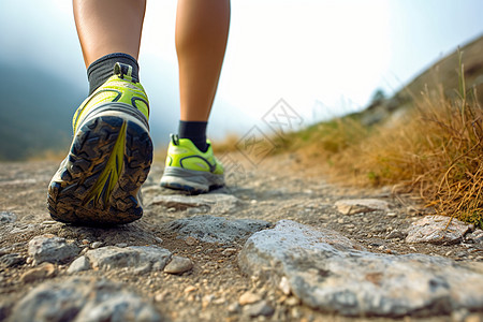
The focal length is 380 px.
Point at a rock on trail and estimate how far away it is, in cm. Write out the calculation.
Position in the image: (216, 228)
Edges: (166, 228), (269, 225)
Size in the image = √((269 - 166)² + (228 - 225)²) = 103 px
Physical size ≈ 14.6 cm
Distance from the camera = focal length · physical size / size in the image = 380 · 14.6 / 103 = 53.9 cm
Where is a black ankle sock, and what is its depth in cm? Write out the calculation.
Position in the image: (107, 68)
Edges: (87, 77), (135, 59)
Size in the image = √((135 - 87)² + (77 - 59)²) = 51 px
Physical size ≈ 6.6 cm
Distance from the camera = focal length · physical size / size in the image = 380 · 6.6 / 51 = 49.2 cm
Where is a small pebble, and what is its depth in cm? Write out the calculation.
Position in the image: (39, 273)
Edges: (20, 279), (55, 267)
Size in the image = √((55 - 20)² + (279 - 267)²) = 37 px
Physical size ≈ 3.5 cm
Distance from the camera = focal length · physical size / size in the image = 380 · 3.5 / 37 = 35.9 cm
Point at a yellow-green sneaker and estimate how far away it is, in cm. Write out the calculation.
Position in the image: (105, 156)
Edges: (84, 222), (131, 68)
Size in the image = √((131 - 84)² + (222 - 68)²) = 161 px
Physical size ≈ 17.5 cm
Distance from the camera = focal length · physical size / size in the image = 380 · 17.5 / 161 = 41.3 cm
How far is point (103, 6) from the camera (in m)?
0.499
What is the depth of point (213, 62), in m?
0.724
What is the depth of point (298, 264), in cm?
36.5
